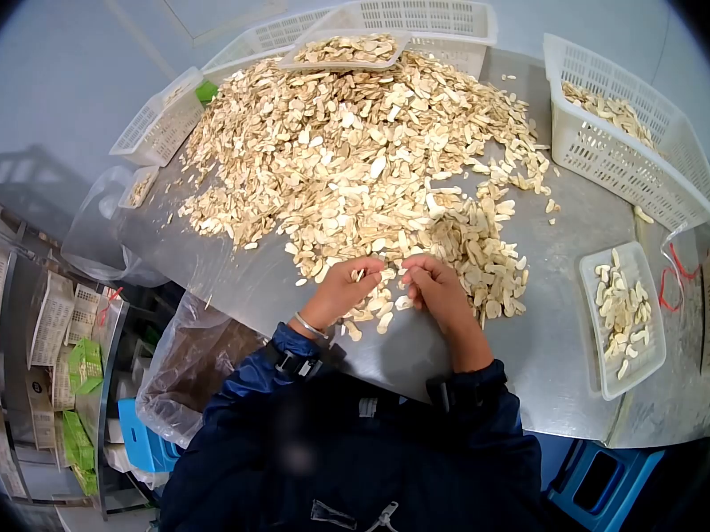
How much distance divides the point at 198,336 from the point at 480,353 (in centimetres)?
82.0

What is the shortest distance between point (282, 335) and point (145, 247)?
77.5 centimetres

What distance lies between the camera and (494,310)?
1.307 feet

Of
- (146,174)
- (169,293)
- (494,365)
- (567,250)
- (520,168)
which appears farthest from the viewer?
(169,293)

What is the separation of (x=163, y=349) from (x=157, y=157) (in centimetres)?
79.1

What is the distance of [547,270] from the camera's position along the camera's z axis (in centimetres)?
40.3

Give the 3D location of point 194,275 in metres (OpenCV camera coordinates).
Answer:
(-0.409, 0.026, 0.608)

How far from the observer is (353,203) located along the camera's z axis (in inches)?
20.14

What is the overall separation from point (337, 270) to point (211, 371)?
2.600 feet

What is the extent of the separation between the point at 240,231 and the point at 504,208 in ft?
1.857

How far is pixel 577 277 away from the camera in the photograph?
37.9cm

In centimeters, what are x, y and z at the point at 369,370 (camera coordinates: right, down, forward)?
(2.5, 17.4, 43.2)

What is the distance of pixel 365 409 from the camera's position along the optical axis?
1.399 feet

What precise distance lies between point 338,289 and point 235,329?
0.791 meters

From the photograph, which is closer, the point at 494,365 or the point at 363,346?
the point at 494,365

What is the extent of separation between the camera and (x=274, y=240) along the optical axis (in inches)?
22.32

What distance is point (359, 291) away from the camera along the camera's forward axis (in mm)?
389

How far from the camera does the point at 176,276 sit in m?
0.635

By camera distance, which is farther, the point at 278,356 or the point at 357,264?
the point at 357,264

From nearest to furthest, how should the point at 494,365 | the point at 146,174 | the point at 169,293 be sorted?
the point at 494,365 → the point at 146,174 → the point at 169,293

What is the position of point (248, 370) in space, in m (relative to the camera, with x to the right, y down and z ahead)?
(-0.160, 0.160, 0.369)

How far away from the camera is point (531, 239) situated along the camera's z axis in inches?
16.90

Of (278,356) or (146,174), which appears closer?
(278,356)
